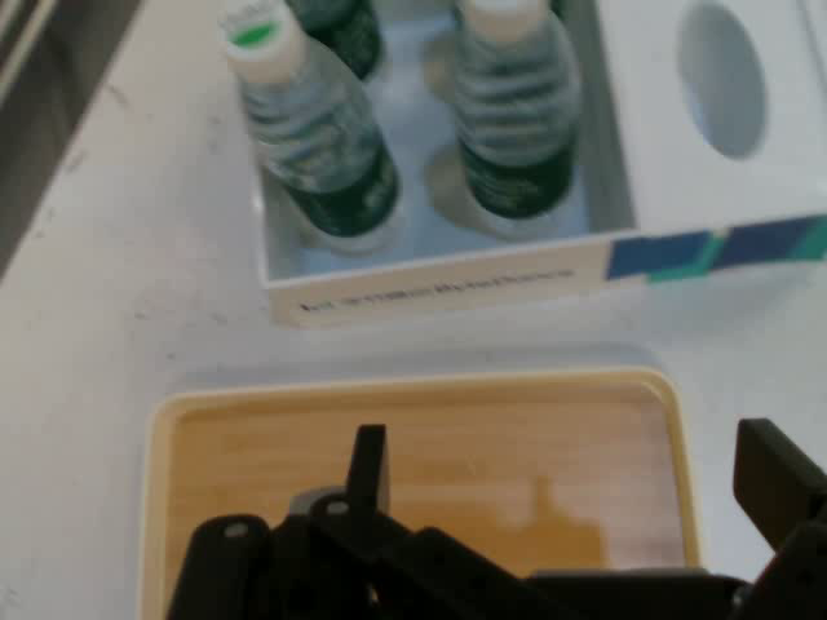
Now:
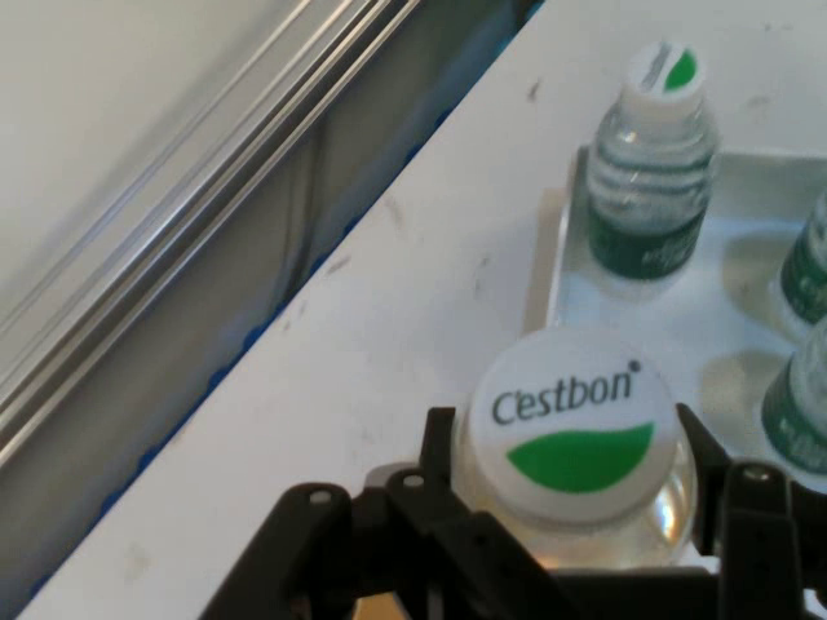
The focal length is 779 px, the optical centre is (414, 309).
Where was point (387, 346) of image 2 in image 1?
[141, 225]
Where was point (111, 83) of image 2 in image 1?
out of view
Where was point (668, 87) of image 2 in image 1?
out of view
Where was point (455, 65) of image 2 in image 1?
out of view
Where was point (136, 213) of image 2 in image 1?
out of view
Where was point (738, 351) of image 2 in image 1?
[454, 139]
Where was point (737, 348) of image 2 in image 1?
[452, 136]
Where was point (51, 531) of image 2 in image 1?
out of view
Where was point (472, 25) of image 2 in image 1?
out of view
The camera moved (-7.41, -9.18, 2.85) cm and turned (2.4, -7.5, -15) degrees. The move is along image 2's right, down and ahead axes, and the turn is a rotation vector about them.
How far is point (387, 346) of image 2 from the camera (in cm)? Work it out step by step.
Same point in image 1: (141, 225)
Lens distortion: small
Without the rotation = (141, 225) rotated by (-2.4, 7.5, 15) degrees = (276, 208)
Shift in y = 208 − 346 = -138 px
Pixels from centre = 208 − 309 = -101 px
Depth = (focal length × move down − pixels from centre × move ahead) ÷ shift = (779 × (-9.18) − (-101) × 2.85) ÷ (-138) = (-7151.22 − (-287.85)) ÷ (-138) = -6863.37 ÷ (-138) = 49.7 cm
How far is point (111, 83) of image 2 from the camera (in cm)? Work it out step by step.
Same point in image 1: out of view, so can't triangulate
Depth by eye ≈ 56.8 cm
